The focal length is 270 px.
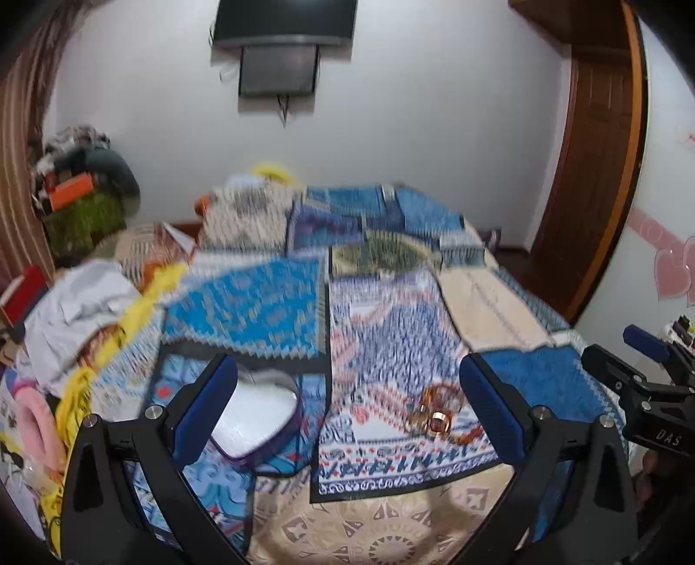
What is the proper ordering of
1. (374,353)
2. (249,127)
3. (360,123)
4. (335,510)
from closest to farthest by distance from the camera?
(335,510) → (374,353) → (249,127) → (360,123)

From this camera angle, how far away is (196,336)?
11.04 inches

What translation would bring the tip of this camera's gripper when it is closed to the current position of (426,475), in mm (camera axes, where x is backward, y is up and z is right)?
(-16, -103, 55)

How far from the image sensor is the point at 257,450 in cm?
17.1

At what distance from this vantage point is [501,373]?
0.774ft

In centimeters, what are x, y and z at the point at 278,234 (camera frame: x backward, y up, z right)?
(-62.3, 11.0, -16.9)

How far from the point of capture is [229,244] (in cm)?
58.2

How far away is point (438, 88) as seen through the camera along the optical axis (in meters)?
1.217

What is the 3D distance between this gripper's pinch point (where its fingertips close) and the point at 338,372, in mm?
165

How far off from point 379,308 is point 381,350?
0.095 m

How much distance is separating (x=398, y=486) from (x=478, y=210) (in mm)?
1965

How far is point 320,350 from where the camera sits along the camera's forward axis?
31.1 cm

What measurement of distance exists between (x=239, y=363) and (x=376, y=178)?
1.460 metres

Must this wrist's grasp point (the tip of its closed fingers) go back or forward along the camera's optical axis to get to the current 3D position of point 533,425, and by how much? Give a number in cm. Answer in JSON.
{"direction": "back", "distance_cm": 7.2}

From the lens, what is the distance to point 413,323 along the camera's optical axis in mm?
293

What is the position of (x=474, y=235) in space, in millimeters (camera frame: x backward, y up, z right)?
(-757, 140, 391)

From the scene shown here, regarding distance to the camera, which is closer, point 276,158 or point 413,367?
point 413,367

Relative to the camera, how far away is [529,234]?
76.53 inches

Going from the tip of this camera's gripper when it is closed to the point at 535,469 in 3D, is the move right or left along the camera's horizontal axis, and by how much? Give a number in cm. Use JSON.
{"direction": "right", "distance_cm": 4.8}

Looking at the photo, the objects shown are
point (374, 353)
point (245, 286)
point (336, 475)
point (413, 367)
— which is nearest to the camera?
point (336, 475)

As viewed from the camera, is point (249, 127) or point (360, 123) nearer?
point (249, 127)

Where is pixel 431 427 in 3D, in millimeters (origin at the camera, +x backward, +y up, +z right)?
(-190, -122, 68)

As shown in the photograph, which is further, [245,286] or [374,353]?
[245,286]

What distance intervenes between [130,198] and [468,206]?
90.62 inches

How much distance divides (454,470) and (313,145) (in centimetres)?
151.3

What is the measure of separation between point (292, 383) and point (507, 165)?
79.39 inches

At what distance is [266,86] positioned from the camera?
40.76 inches
